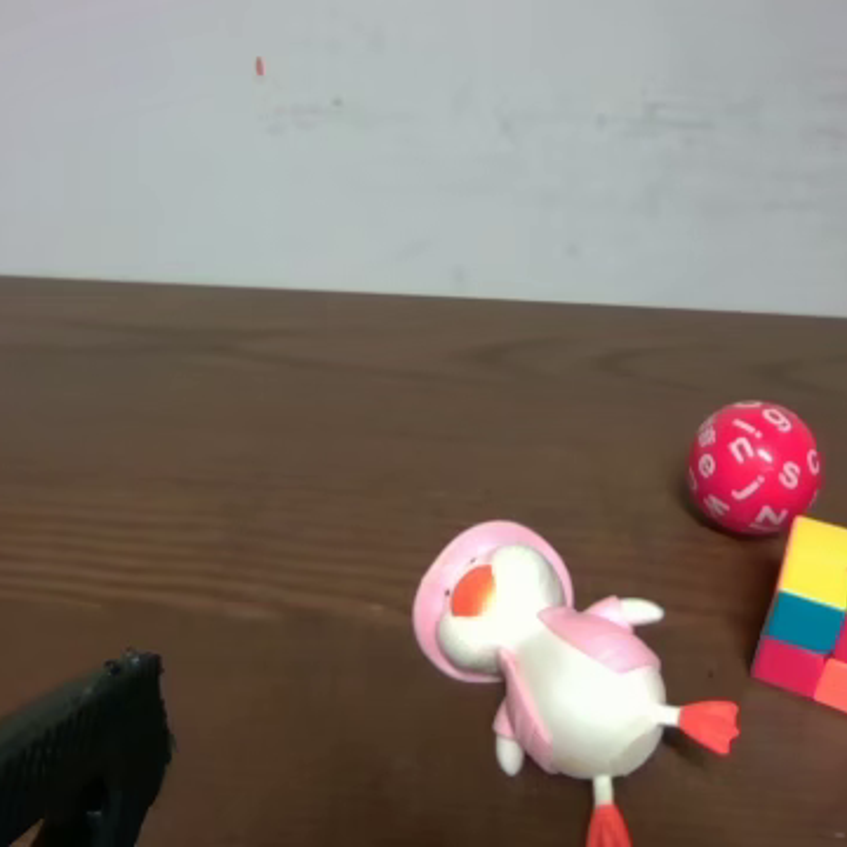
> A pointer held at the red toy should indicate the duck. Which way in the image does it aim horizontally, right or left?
Left.
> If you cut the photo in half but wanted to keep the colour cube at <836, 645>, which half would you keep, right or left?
Right.
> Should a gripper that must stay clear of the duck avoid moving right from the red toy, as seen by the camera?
No.
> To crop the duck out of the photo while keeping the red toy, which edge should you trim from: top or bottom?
Bottom.
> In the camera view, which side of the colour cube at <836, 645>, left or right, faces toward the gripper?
Left.
